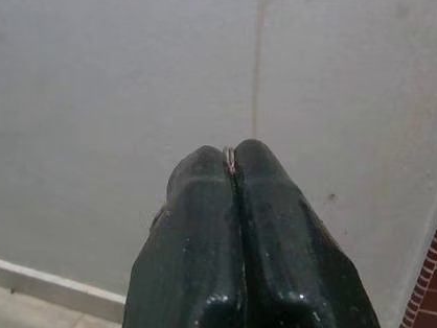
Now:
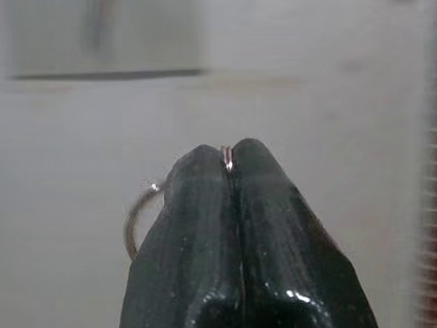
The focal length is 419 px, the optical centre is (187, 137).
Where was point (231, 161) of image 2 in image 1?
on the gripper
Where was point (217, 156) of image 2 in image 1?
on the gripper
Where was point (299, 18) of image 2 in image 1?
out of view
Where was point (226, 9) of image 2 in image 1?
out of view
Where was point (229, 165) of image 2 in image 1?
on the gripper
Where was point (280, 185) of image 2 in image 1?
on the gripper
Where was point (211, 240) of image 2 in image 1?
on the gripper
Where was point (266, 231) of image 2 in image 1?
on the gripper
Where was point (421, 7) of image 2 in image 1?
out of view
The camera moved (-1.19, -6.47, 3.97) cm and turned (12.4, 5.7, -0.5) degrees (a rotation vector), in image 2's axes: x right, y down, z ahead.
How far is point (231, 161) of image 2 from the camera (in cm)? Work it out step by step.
Match in image 1: it moves with the camera, so can't triangulate
Estimated depth ~ 9.0 cm
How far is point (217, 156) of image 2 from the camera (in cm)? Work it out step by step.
Match in image 1: it moves with the camera, so can't triangulate
Estimated depth ~ 9.1 cm
